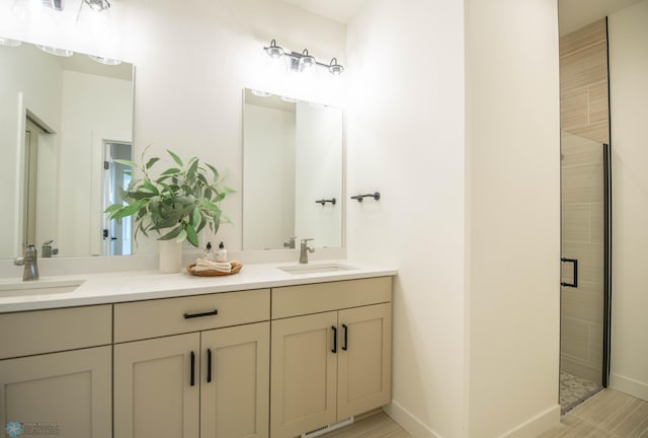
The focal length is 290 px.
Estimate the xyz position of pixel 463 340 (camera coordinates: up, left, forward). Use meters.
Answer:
(-0.57, -0.65, 1.37)

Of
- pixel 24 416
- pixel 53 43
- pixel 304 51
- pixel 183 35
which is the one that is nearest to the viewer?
pixel 24 416

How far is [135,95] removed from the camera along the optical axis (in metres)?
1.67

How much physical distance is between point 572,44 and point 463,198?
216 centimetres

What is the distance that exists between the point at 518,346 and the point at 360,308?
0.85m

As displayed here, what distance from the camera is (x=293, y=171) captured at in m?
2.18

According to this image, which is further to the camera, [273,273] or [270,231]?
[270,231]

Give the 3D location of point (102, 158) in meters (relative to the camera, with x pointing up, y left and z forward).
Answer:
(0.33, 1.21, 1.60)

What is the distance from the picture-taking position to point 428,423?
5.08ft

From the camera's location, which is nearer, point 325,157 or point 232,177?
point 232,177

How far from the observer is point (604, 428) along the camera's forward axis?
1.69 meters

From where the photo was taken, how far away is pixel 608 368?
211cm

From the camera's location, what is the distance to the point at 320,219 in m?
2.29

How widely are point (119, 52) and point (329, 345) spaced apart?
2008mm

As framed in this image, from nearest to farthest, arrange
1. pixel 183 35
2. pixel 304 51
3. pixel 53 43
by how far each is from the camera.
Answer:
pixel 53 43 < pixel 183 35 < pixel 304 51

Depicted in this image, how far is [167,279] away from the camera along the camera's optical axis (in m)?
1.45

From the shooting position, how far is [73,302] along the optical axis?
106 cm

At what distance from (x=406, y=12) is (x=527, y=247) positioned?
1.53m

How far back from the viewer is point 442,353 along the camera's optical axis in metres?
1.47

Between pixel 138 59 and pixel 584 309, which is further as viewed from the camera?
pixel 584 309

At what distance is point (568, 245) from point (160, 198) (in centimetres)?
287

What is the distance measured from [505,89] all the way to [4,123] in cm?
250

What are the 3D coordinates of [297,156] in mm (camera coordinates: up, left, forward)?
(471, 203, 2207)
